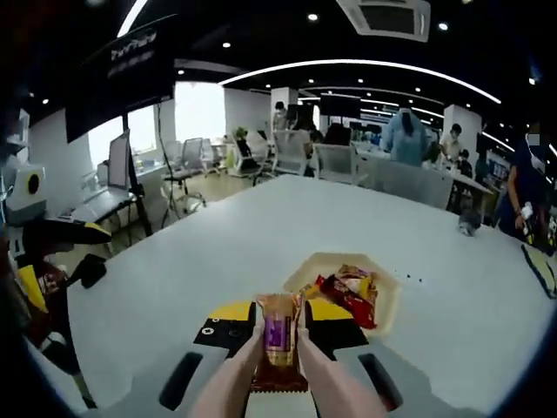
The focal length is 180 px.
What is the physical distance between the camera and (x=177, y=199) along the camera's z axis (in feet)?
8.475

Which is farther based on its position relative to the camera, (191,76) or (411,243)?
(191,76)

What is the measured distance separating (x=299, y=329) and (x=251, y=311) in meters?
0.029

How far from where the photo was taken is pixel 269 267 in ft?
1.268

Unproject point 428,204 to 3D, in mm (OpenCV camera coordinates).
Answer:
(834, -67, 804)

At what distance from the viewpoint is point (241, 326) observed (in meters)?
0.073

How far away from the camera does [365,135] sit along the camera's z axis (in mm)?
5558

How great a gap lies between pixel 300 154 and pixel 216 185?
205.9 cm

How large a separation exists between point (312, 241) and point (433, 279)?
1.110 ft

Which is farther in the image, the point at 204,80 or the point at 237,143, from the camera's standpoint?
the point at 204,80

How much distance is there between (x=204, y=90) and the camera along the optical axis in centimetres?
402.9

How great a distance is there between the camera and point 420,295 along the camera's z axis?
0.910ft

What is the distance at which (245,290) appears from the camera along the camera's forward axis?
12.89 inches

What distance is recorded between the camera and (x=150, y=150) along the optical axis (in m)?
3.421

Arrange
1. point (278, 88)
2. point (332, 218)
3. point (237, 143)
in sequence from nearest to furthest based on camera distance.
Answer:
point (332, 218), point (237, 143), point (278, 88)

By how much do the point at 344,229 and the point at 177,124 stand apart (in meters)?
5.012

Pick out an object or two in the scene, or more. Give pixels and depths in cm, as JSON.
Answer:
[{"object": "worktop stand grey office chairs", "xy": [336, 160], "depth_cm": 168.7}, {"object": "shallow cream-coloured tray", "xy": [387, 291], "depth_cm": 28.9}, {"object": "broad white worktop", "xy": [218, 252], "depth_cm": 42.8}]

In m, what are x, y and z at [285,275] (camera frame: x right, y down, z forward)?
(0.008, 0.122, 0.365)
